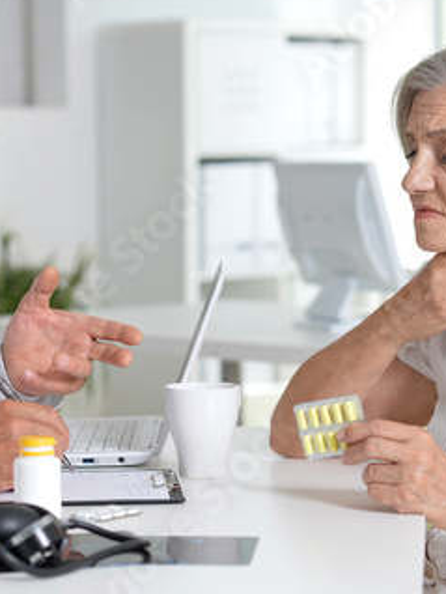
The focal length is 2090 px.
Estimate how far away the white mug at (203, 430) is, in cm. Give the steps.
Opposite edges: (201, 381), (201, 479)
Physical span ~ 11.0 cm
Apparent span = 479 - 381 = 98 px
Depth = focal length * physical span / apparent span = 2090 * 11.0 / 98 = 234.6 cm
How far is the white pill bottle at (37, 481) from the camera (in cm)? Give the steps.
Opposite edges: (49, 435), (49, 512)
Physical span ~ 7.9 cm
Apparent span = 512 - 435 = 77 px
Depth = focal length * physical span / apparent span = 2090 * 7.9 / 77 = 214.4 cm
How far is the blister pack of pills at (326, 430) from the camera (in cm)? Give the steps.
Opposite edges: (297, 430), (364, 418)
Physical span ~ 7.3 cm
Apparent span = sqrt((364 - 297)**2 + (430 - 418)**2) = 68 px
Depth = focal length * physical span / apparent span = 2090 * 7.3 / 68 = 224.4 cm
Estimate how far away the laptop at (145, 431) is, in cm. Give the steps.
Opposite edges: (222, 288), (64, 456)
Physical span ~ 27.4 cm
Apparent span = sqrt((222 - 64)**2 + (456 - 288)**2) = 231 px
Depth = focal length * physical span / apparent span = 2090 * 27.4 / 231 = 247.9 cm
